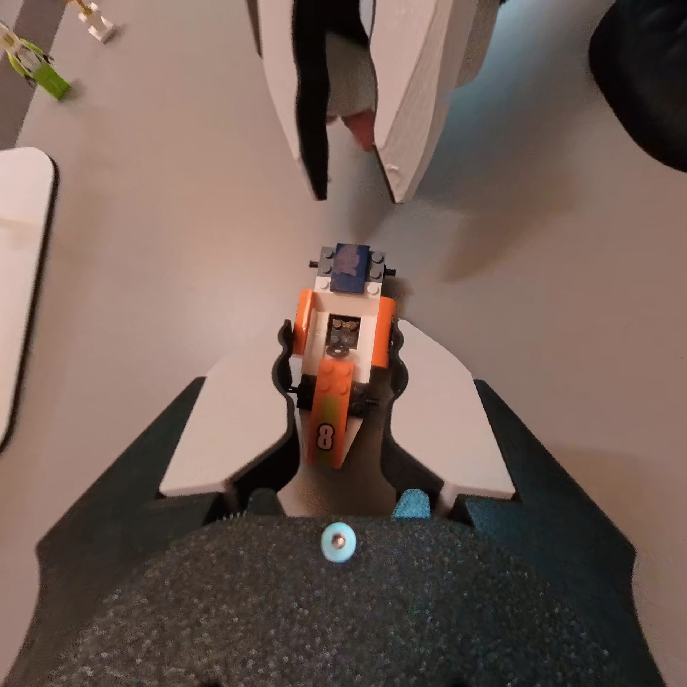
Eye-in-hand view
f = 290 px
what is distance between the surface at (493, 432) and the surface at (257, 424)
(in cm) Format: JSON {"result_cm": 6.1}
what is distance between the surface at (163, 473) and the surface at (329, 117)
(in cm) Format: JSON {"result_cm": 15.8}
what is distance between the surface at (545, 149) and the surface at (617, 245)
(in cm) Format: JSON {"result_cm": 6.7}
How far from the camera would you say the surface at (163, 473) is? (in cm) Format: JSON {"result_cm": 6.3}
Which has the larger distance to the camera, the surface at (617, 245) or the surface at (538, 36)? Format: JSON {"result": "surface at (538, 36)"}
